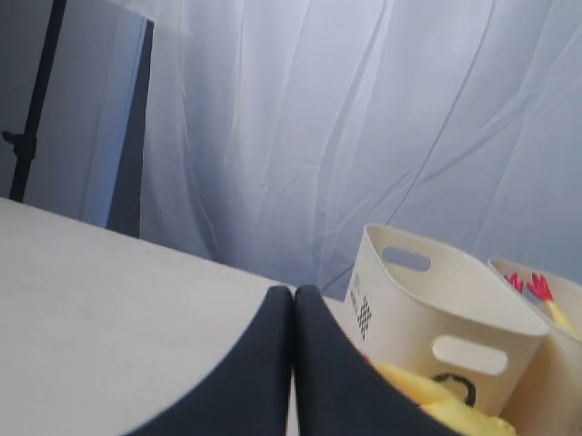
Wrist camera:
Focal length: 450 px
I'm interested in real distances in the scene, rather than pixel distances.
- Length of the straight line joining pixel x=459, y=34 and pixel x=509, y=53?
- around 3.4 inches
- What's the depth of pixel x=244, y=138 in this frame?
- around 33.0 inches
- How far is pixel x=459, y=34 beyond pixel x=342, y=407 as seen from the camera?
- around 26.2 inches
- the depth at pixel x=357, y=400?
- around 2.7 inches
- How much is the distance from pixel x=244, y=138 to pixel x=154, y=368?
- around 19.0 inches
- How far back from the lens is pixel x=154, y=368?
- around 17.7 inches
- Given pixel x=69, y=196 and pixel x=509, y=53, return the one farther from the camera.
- pixel x=69, y=196
